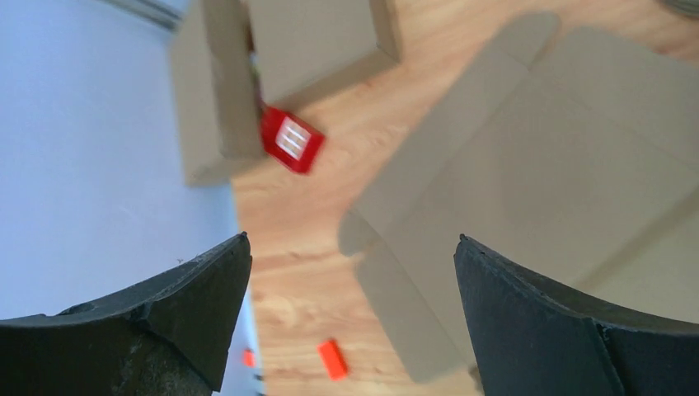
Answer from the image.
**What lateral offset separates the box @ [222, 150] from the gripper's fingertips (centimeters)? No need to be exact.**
About 18 cm to the left.

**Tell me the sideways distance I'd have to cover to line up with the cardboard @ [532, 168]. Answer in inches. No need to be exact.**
7 in to the right, more or less.

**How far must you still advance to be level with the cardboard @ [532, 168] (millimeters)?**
180 mm more.

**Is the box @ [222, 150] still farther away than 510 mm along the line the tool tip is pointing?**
No

